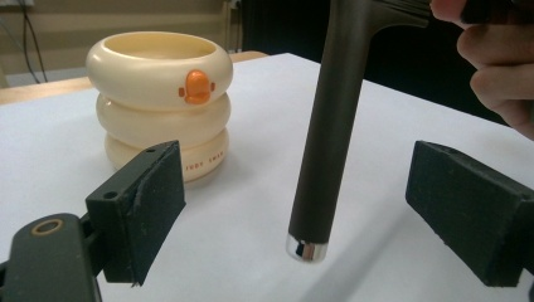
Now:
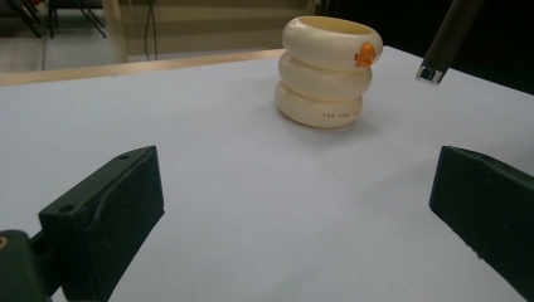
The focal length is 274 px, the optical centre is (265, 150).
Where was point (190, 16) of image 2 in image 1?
[84, 26]
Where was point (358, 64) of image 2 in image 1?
[189, 101]
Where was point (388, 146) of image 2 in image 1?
[259, 197]
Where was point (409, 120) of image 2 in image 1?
[295, 149]
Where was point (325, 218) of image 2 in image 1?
out of view
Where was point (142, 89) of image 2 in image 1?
out of view
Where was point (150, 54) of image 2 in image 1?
[36, 72]
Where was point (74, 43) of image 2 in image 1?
out of view
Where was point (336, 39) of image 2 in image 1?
[148, 69]
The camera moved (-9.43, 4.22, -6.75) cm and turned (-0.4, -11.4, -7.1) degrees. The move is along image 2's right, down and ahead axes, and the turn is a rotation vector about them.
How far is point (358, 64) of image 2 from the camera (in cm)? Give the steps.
Match in image 1: (189, 101)
Lens distortion: small
Corrected for the turn = (189, 101) rotated by (0.4, 11.4, 7.1) degrees = (252, 95)
Disparity in x = 252 - 358 = -106 px
Pixels from centre = 252 - 265 = -13 px
Depth = (focal length × move right - pixels from centre × move ahead) / disparity = (274 × (-9.43) - (-13) × (-6.75)) / (-106) = (-2583.82 - 87.75) / (-106) = -2671.57 / (-106) = 25.2 cm
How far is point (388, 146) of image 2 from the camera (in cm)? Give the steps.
Match in image 1: (259, 197)
Lens distortion: small
Corrected for the turn = (259, 197) rotated by (0.4, 11.4, 7.1) degrees = (308, 198)
Disparity in x = 308 - 388 = -80 px
Pixels from centre = 308 - 265 = 43 px
Depth = (focal length × move right - pixels from centre × move ahead) / disparity = (274 × (-9.43) - 43 × (-6.75)) / (-80) = (-2583.82 - (-290.25)) / (-80) = -2293.57 / (-80) = 28.7 cm
